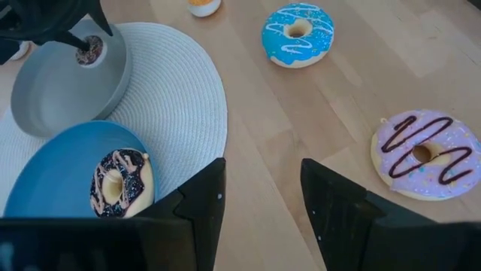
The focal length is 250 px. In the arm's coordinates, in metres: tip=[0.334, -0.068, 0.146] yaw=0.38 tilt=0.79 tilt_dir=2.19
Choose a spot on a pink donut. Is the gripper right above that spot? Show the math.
Pink donut: at (426, 153)
Where the gripper would land: (286, 211)
Offset right in the image ≈ 0.128 m
Offset up in the image ≈ 0.044 m
Image right, in the arm's axes = (cos(yaw), sin(yaw)) = (cos(0.38), sin(0.38)) = (0.929, 0.371)
Image up, in the arm's axes = (-sin(yaw), cos(yaw)) = (-0.371, 0.929)
Move = offset right · image right + offset up · image up = 0.128 · (0.929, 0.371) + 0.044 · (-0.371, 0.929) = (0.103, 0.088) m
Goal = tip + move = (0.334, -0.068) + (0.103, 0.088) = (0.437, 0.020) m
Length of the move = √(0.103² + 0.088²) = 0.135 m
Lined up (within 0.02 m)? 0.135 ≥ 0.02, so no
